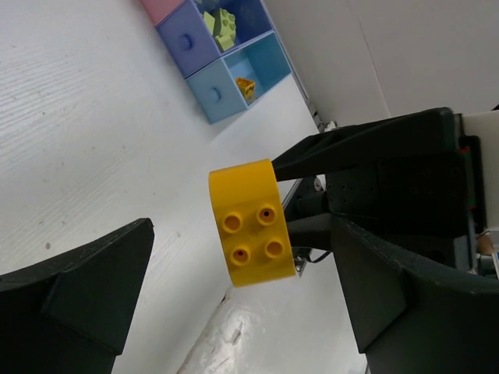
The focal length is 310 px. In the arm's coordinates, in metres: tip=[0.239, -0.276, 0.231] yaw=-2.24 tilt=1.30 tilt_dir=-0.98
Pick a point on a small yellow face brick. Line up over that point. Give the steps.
Small yellow face brick: pixel (248, 212)
Spot straight below the gripper: (239, 224)
Error right in the image ≈ -0.005 m (measured parallel to the ground, though from here the point appears right of the landing spot)
Error up in the image ≈ 0.004 m
Image right, in the arm's axes = (cos(yaw), sin(yaw)) = (cos(-2.24), sin(-2.24)) = (-0.620, -0.784)
Image up, in the arm's axes = (-sin(yaw), cos(yaw)) = (0.784, -0.620)
Move = error right × image right + error up × image up = -0.005 × (-0.620, -0.784) + 0.004 × (0.784, -0.620) = (0.006, 0.001) m
New position = tip + move = (0.239, -0.276) + (0.006, 0.001) = (0.245, -0.275) m
Distance to move = √(0.006² + 0.001²) = 0.006 m
Lined up before moving (within 0.02 m)? 0.006 < 0.02, so yes
